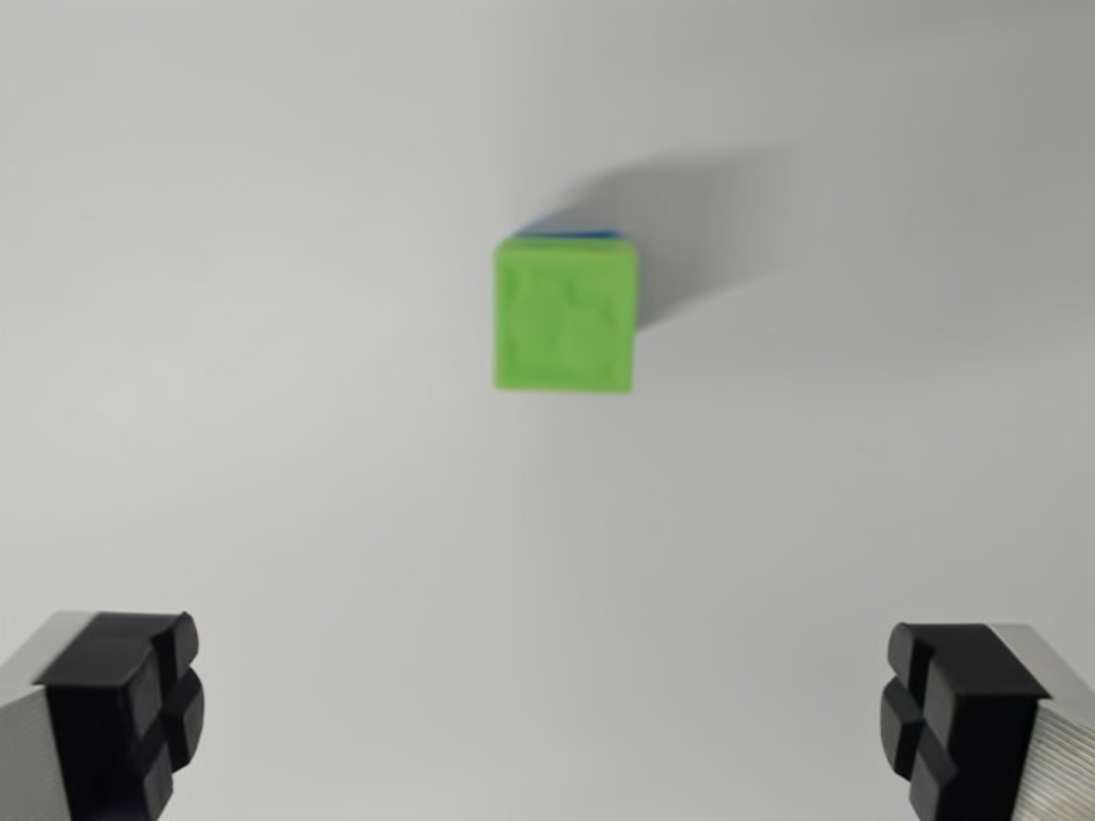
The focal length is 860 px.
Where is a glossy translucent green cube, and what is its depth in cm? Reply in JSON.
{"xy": [565, 291], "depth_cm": 32.8}
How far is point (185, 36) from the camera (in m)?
0.399
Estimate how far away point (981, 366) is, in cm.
43.9
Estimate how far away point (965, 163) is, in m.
0.411
